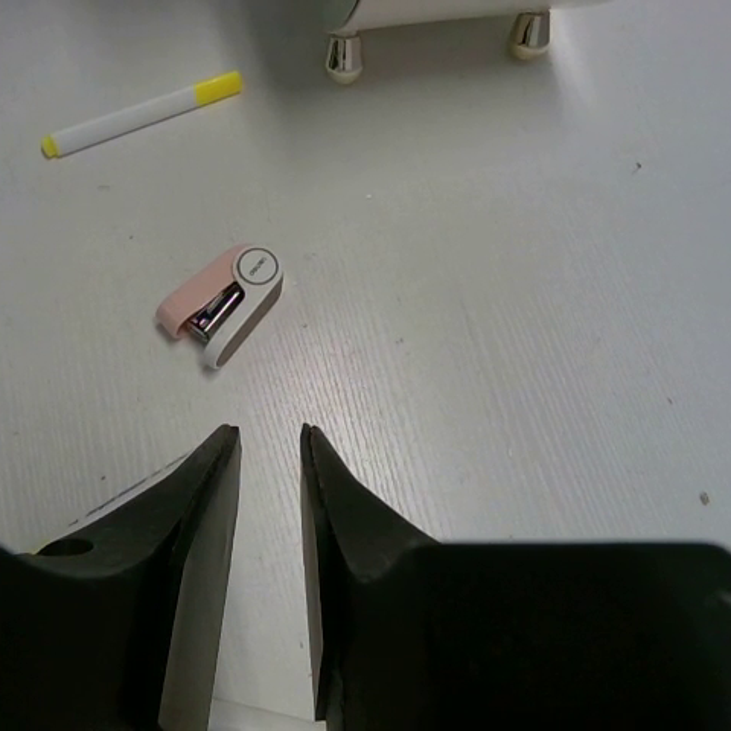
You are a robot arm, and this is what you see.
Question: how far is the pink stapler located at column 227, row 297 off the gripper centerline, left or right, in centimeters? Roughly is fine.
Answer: left: 3 centimeters

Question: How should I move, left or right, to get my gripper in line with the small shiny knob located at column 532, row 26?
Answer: right

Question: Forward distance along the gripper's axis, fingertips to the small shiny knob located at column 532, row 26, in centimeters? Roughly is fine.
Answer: 32 centimeters

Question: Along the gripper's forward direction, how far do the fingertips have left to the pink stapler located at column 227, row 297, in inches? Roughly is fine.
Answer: 6 inches

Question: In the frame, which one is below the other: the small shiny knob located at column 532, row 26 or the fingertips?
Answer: the fingertips

